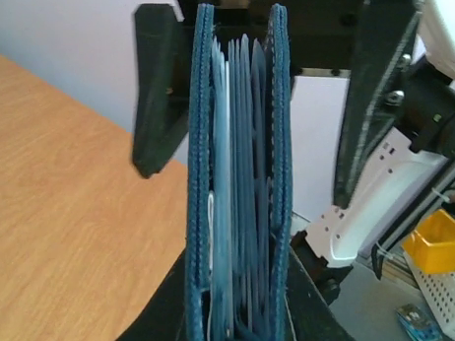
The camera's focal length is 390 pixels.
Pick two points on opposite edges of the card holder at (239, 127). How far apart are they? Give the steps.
Physical size: about 1.9 cm
Opposite edges: (188, 185), (291, 188)
Size in the image = sqrt((291 - 188)^2 + (188 - 185)^2) = 103 px
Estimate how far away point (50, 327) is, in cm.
39.7
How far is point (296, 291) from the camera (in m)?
0.069
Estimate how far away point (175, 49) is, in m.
0.178
